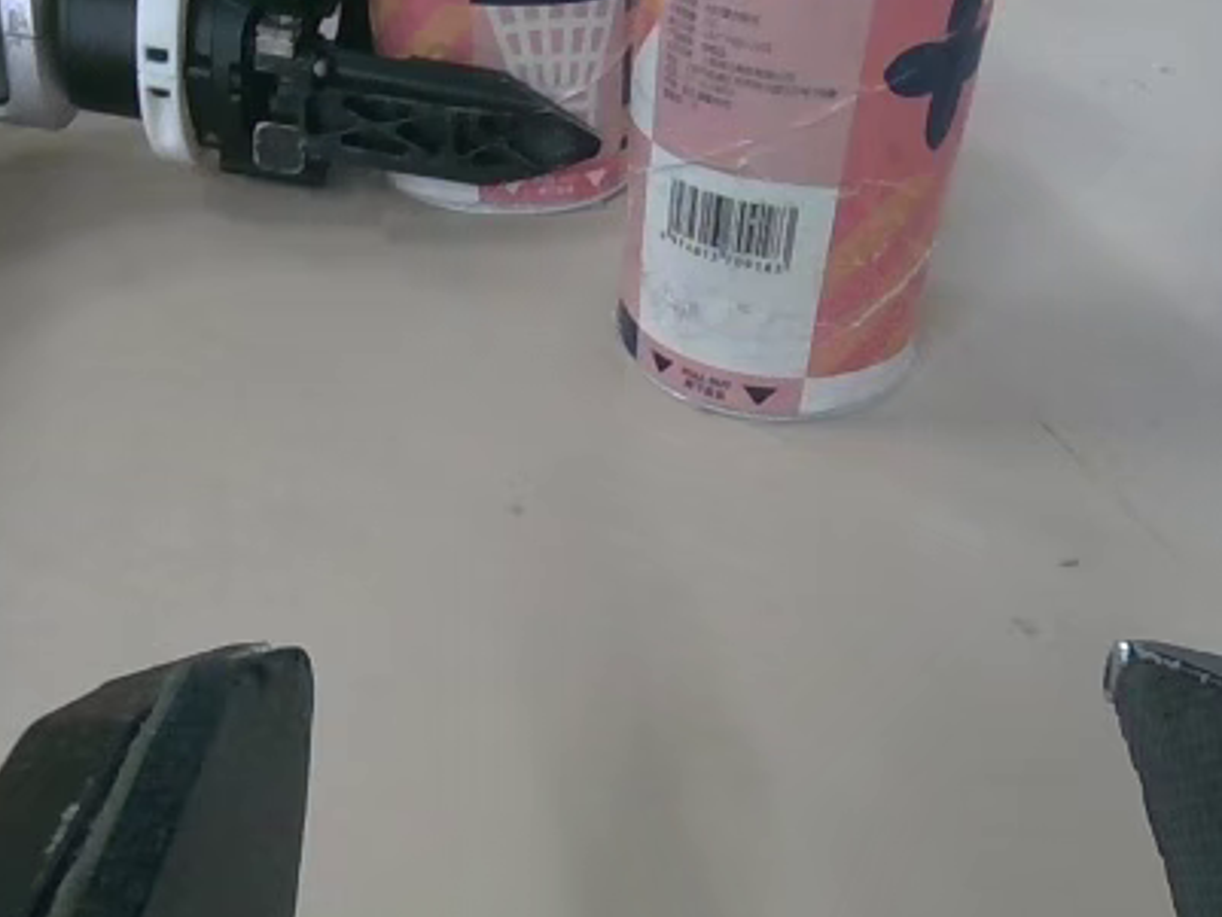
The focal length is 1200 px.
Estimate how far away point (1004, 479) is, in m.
0.243
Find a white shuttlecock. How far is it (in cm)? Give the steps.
Location: (553, 47)
Edges: (555, 4), (565, 104)
Size in pixels = √((565 − 555)² + (104 − 4)²) = 100 px
Physical size ≈ 2.4 cm
Distance from the camera = focal length × physical size ÷ size in pixels = 1200 × 2.4 ÷ 100 = 28.8 cm
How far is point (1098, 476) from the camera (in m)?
0.245
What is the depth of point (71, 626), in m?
0.203
